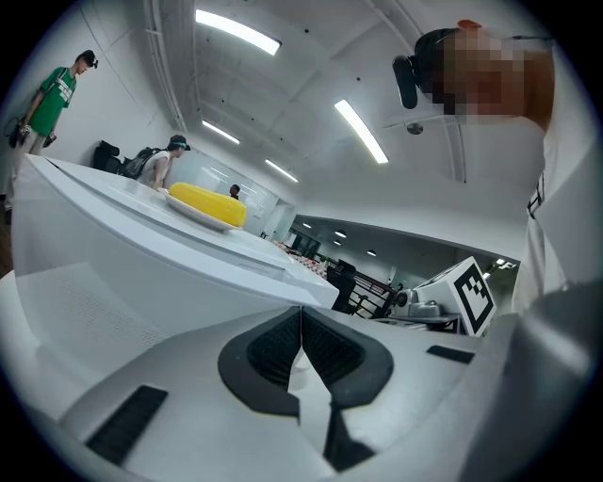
Could you figure out which of the spot at 399,147 and the spot at 391,329 is farther away?
=> the spot at 399,147
Farther one, the spot at 339,145 or the spot at 216,141?
=> the spot at 216,141
Let me know the depth of the spot at 398,168. A rough figure will do.
=> 2.8 metres
Between the spot at 227,191 and the spot at 403,188, which is at greater depth?
=> the spot at 227,191
How long would a straight line from the spot at 399,147 to the spot at 227,191 be? A rough figure will do.
=> 5.0 metres
